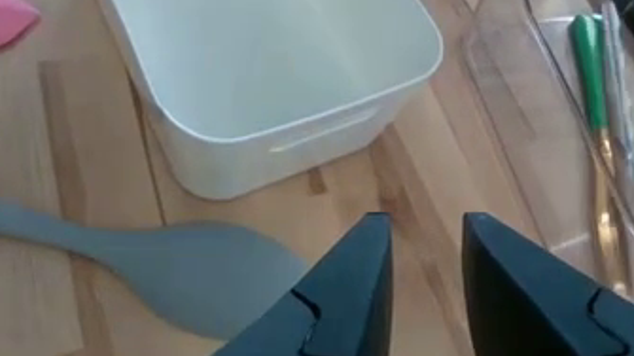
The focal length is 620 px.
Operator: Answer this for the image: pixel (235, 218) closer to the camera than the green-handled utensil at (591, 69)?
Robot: Yes
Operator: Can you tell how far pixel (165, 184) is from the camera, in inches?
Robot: About 12.8 in from the camera.
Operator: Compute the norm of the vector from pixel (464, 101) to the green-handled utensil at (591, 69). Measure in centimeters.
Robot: The distance is about 10.3 cm.
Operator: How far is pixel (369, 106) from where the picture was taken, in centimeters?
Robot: Its depth is about 28.7 cm.
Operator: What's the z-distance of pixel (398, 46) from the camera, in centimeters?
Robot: Roughly 32.4 cm from the viewpoint.
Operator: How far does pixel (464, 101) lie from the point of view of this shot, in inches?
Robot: Its depth is about 15.2 in.
